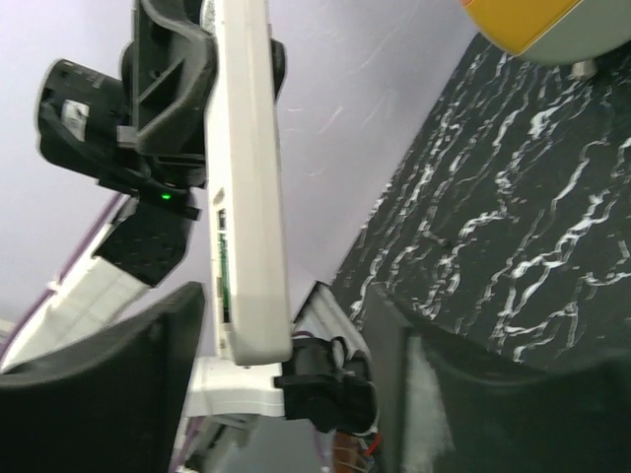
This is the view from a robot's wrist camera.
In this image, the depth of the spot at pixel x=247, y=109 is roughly 15 cm.
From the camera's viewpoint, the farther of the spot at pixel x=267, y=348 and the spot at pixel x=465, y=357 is the spot at pixel x=267, y=348.
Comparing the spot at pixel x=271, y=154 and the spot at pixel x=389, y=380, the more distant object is the spot at pixel x=271, y=154.
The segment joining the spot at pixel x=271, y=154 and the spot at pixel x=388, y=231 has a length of 57 cm.
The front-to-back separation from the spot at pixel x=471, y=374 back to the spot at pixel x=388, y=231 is 63 cm.
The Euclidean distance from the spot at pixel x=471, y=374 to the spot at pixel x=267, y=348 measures 8 cm.
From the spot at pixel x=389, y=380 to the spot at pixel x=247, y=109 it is 10 cm.
